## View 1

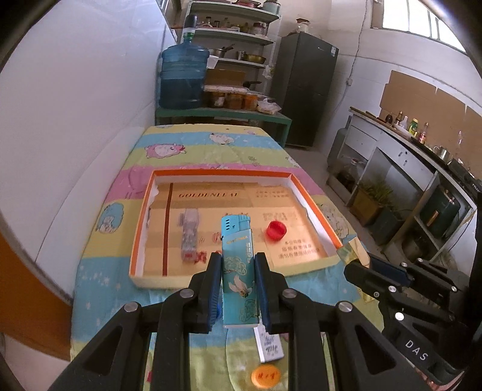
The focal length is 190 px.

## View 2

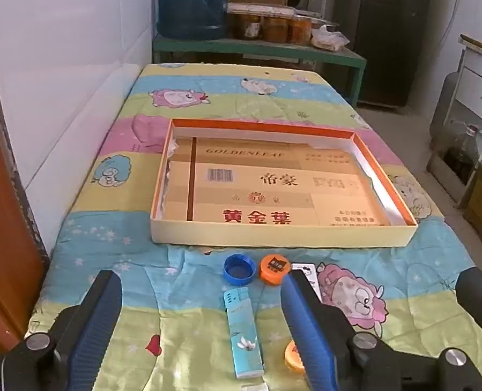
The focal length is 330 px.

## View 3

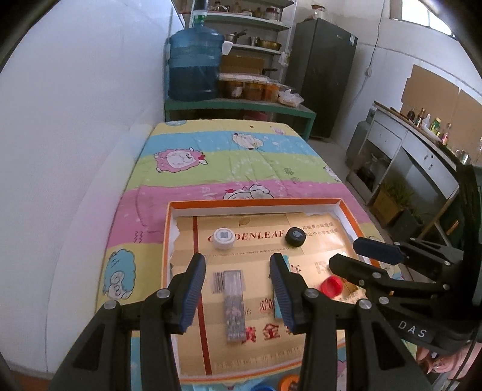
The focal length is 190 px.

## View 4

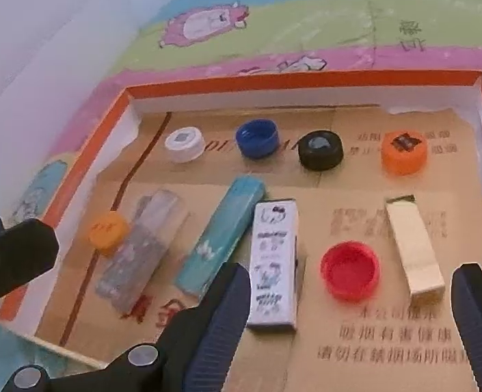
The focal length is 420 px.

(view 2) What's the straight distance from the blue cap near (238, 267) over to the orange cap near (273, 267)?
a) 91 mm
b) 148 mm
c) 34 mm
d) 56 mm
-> c) 34 mm
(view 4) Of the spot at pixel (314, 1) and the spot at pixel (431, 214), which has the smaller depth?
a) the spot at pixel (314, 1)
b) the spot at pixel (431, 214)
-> b) the spot at pixel (431, 214)
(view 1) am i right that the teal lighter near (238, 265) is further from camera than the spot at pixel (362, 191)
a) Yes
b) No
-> b) No
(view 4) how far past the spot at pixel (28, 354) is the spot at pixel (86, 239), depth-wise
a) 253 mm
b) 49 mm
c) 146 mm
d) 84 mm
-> b) 49 mm
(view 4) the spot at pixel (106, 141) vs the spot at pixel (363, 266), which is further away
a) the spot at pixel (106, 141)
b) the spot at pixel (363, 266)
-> a) the spot at pixel (106, 141)
